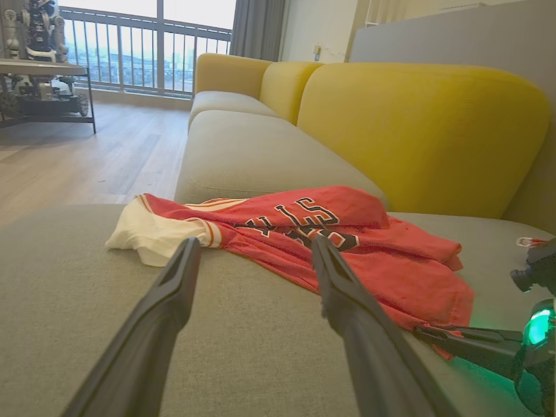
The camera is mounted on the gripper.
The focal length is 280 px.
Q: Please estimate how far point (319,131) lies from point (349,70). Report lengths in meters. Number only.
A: 0.28
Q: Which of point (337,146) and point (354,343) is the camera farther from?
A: point (337,146)
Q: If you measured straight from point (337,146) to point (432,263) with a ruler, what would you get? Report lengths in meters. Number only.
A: 0.93
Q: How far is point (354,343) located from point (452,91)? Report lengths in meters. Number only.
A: 0.82
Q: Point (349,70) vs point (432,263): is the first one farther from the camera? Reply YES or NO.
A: YES
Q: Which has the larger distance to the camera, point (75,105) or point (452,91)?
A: point (75,105)
